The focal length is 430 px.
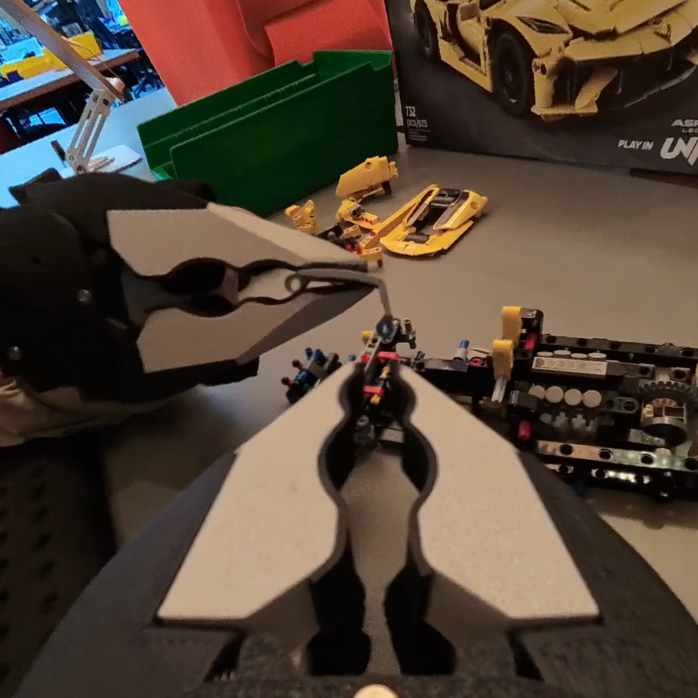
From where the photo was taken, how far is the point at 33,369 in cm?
19.9

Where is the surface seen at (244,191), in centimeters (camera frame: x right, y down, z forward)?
(-11.5, -17.2, 54.3)

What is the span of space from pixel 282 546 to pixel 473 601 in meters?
0.032

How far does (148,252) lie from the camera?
0.613 feet

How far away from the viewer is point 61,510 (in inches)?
10.10

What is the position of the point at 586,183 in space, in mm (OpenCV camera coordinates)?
(224, -150, 417)

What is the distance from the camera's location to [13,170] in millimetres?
1283

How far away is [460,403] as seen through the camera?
24.2 cm

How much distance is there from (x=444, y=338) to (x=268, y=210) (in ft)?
1.134

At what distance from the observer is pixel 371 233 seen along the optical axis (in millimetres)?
441

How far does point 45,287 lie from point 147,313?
41 mm

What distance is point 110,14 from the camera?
4879mm

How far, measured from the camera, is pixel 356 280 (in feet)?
0.578

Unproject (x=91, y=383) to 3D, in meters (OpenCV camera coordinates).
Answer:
(-0.110, 0.017, 0.198)

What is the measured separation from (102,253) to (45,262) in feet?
0.072

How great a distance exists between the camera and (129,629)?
0.194 feet
